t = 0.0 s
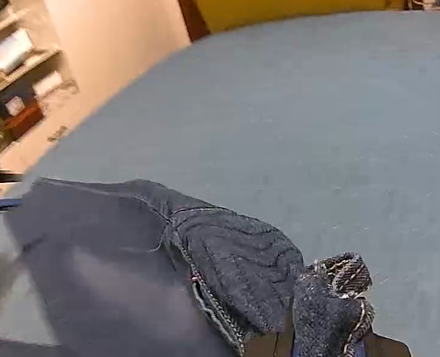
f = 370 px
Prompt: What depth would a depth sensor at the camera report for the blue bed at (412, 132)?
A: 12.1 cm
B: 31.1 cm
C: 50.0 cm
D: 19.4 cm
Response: C

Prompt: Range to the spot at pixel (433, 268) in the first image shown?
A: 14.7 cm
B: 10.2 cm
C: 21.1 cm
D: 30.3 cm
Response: D

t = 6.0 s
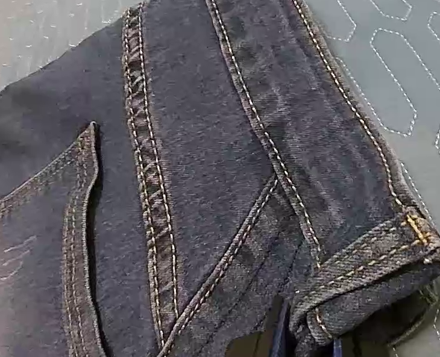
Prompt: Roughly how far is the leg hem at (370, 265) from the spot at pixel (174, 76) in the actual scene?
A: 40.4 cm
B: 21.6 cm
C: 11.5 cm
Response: C

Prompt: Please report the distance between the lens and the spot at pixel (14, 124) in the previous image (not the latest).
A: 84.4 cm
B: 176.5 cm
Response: B

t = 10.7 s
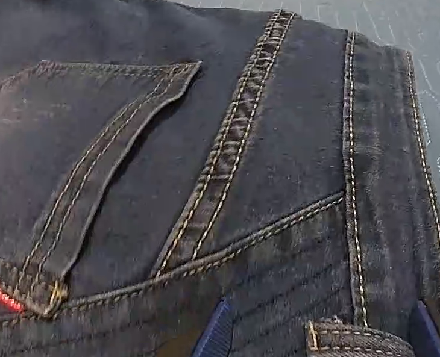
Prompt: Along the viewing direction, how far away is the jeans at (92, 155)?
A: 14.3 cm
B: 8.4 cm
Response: A

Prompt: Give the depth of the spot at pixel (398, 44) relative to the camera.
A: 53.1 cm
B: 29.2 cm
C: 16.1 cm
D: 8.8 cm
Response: B

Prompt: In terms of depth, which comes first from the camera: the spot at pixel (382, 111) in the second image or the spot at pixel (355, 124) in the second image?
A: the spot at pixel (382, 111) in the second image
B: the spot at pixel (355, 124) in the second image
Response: B

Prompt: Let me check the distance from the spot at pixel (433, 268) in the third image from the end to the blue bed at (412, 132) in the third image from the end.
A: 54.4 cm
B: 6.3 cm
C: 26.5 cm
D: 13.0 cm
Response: C

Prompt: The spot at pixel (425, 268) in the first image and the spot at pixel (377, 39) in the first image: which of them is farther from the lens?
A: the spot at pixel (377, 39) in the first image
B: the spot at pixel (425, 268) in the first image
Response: A

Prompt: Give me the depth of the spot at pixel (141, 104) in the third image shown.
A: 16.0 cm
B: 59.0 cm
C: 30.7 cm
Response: A

